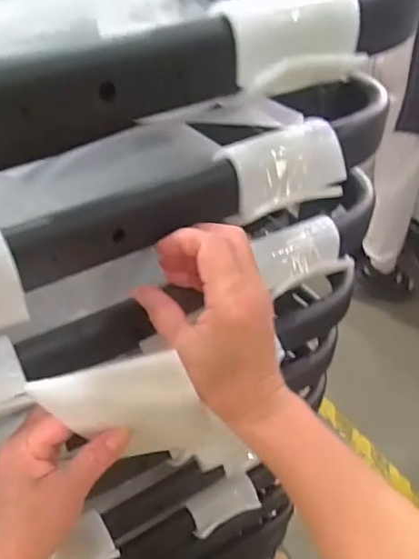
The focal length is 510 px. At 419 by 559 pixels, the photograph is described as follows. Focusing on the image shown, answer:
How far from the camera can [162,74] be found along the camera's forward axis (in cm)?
25.9

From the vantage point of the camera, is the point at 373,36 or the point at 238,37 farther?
the point at 373,36

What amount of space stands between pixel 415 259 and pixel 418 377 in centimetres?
52.8

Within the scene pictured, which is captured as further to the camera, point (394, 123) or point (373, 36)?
point (394, 123)

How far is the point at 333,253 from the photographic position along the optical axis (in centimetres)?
41.5

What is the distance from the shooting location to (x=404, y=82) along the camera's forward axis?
191.5 centimetres

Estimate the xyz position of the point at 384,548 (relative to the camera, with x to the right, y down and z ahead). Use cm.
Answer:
(9.7, 15.0, 27.9)

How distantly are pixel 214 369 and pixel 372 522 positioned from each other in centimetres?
12.4

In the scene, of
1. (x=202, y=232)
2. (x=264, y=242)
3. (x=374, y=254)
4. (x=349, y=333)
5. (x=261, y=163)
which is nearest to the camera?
(x=202, y=232)

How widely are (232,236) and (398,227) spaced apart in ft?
6.507

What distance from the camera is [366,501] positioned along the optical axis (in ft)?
0.943

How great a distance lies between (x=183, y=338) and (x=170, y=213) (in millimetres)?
78

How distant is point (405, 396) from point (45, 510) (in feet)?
7.567

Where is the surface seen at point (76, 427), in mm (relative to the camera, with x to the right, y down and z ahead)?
(-80, 89, 298)

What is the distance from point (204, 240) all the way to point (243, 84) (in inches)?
3.27

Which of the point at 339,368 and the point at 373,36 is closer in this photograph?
the point at 373,36

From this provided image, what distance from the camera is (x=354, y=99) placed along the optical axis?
431 millimetres

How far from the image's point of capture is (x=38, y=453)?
0.290m

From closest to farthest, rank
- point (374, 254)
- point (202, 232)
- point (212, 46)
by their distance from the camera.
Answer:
point (212, 46) < point (202, 232) < point (374, 254)

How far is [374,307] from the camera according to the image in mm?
2334

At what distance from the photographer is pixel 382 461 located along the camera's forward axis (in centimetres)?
157.9

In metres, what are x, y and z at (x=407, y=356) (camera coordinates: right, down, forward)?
(0.876, 0.346, 2.307)

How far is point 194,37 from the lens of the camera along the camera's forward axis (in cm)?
26.1
